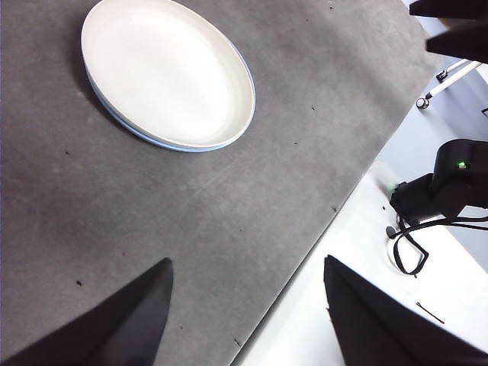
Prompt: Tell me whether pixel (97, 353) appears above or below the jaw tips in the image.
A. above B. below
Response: B.

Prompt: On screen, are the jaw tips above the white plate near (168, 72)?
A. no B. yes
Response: A.

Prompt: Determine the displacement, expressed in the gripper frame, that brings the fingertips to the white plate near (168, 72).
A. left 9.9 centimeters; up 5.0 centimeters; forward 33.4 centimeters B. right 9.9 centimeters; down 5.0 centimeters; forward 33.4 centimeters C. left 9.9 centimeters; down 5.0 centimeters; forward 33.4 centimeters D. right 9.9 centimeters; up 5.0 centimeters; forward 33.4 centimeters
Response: A.

